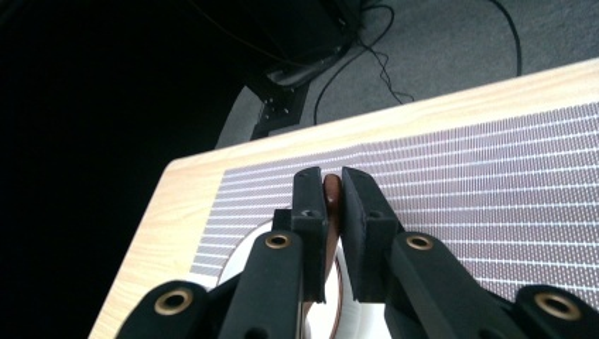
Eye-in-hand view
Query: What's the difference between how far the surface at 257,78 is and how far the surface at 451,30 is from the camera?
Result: Approx. 0.26 meters.
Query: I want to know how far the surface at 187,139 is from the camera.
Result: Approx. 1.29 meters.
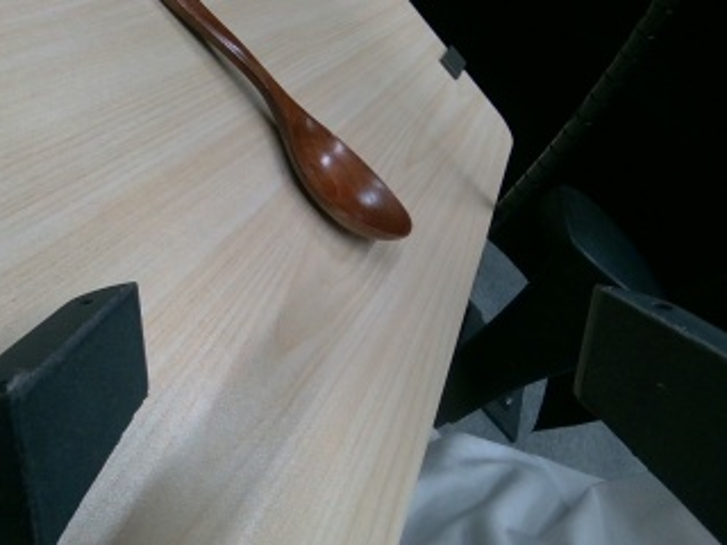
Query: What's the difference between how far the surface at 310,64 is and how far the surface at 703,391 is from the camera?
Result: Approx. 0.18 meters.
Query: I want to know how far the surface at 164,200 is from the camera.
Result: Approx. 0.15 meters.
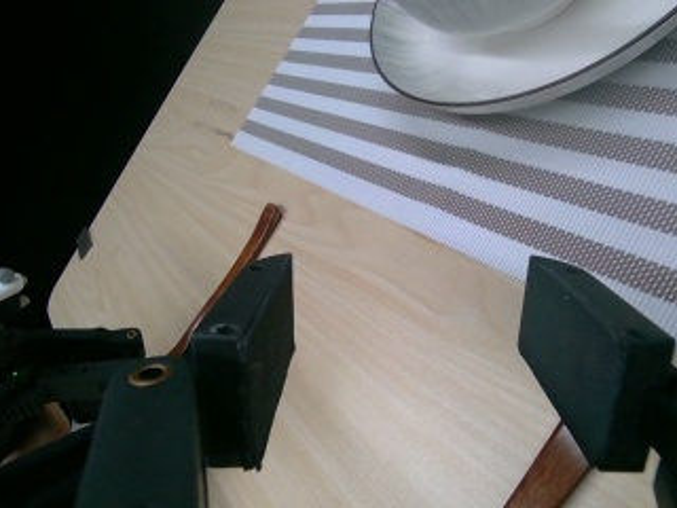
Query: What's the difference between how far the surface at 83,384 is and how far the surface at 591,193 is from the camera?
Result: Approx. 0.06 meters.
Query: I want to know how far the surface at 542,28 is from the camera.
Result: Approx. 0.21 meters.
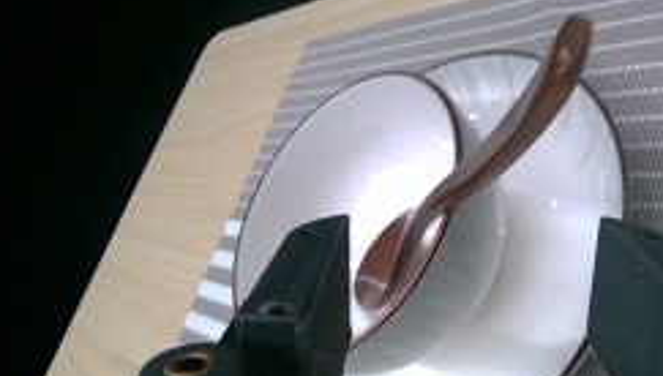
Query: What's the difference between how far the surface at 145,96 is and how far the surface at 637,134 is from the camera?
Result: Approx. 0.91 meters.
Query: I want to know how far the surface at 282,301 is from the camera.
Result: Approx. 0.08 meters.
